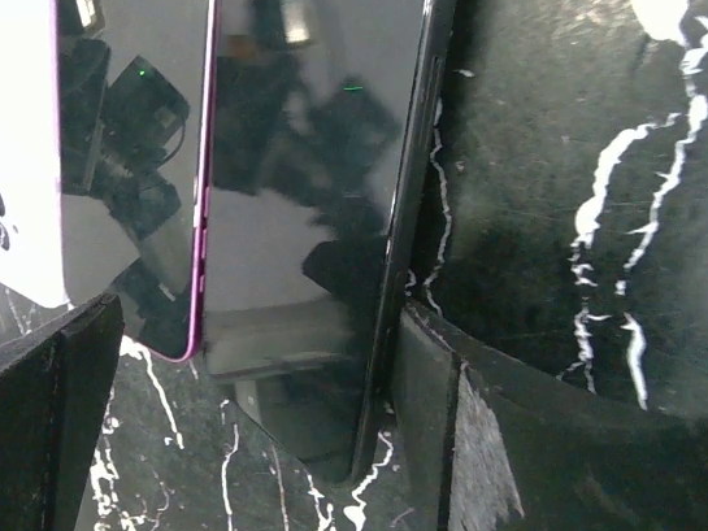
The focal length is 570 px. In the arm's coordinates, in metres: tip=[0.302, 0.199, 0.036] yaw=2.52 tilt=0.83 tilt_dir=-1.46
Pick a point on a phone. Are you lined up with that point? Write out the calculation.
Phone: pixel (338, 0)
Where the gripper would land if it went straight down: (279, 292)
Offset right in the image ≈ 0.017 m
Offset up in the image ≈ 0.075 m
Image right, in the arm's axes = (cos(yaw), sin(yaw)) = (cos(2.52), sin(2.52)) = (-0.813, 0.582)
Image up, in the arm's axes = (-sin(yaw), cos(yaw)) = (-0.582, -0.813)
Move = offset right * image right + offset up * image up = 0.017 * (-0.813, 0.582) + 0.075 * (-0.582, -0.813) = (-0.057, -0.051) m
New position = tip + move = (0.302, 0.199) + (-0.057, -0.051) = (0.245, 0.148) m
Length of the move = sqrt((-0.057)^2 + (-0.051)^2) = 0.076 m
Lined up (within 0.02 m)? 0.076 >= 0.02, so no
